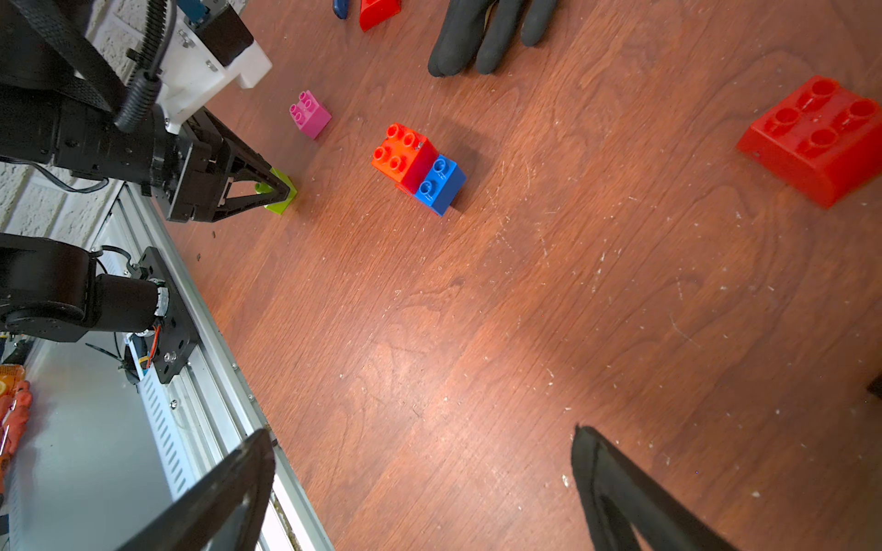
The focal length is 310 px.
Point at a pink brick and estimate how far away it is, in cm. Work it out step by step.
Position in the image: (310, 115)
Edges: (296, 103), (324, 126)
Apparent span = √((324 − 296)² + (126 − 103)²) = 36 px
True span ≈ 3.9 cm
Distance from the camera = focal length × true span / apparent span = 310 × 3.9 / 36 = 33.6 cm
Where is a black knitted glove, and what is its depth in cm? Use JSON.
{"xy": [463, 41], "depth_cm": 23.9}
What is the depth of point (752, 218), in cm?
15.7
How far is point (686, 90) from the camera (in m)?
0.18
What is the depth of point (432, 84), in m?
0.27
